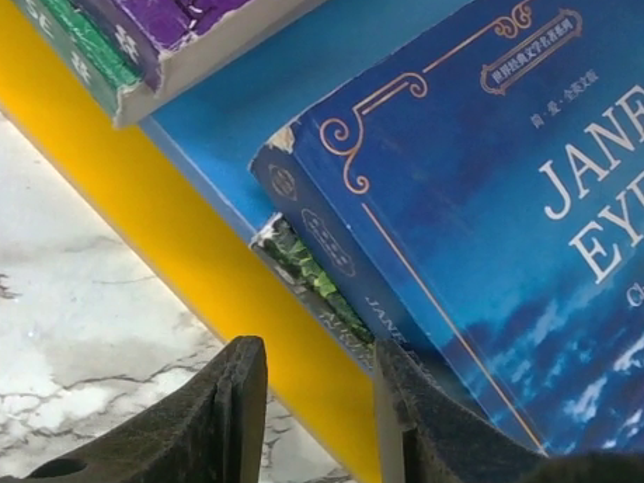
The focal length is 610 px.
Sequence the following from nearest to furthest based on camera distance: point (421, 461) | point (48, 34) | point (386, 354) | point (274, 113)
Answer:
1. point (421, 461)
2. point (386, 354)
3. point (48, 34)
4. point (274, 113)

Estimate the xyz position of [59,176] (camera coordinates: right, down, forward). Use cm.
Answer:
(-12.1, -3.0, 28.6)

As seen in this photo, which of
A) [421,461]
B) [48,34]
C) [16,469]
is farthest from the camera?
[16,469]

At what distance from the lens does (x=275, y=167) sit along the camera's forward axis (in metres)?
0.14

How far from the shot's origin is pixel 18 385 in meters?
0.26

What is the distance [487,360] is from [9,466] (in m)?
0.22

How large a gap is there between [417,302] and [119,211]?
19.3 cm

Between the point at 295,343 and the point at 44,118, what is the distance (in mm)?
155

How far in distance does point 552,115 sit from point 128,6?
0.10 meters

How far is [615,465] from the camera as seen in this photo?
3.3 cm

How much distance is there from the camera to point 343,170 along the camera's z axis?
132 millimetres

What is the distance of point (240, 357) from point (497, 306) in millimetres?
59

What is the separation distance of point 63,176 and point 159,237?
52 mm

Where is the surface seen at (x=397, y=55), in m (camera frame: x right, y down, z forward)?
(0.018, -0.043, 0.142)

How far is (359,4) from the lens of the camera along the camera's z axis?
0.19 metres

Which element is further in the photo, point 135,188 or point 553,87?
point 135,188

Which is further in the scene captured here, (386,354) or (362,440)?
(362,440)

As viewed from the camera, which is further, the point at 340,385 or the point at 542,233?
the point at 340,385

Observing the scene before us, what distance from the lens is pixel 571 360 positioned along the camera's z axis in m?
0.14

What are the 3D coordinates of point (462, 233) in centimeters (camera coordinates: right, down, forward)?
(3.2, -0.2, 13.8)

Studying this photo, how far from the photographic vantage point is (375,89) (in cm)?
13.8

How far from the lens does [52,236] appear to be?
279 mm

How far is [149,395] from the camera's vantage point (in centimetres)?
27.9
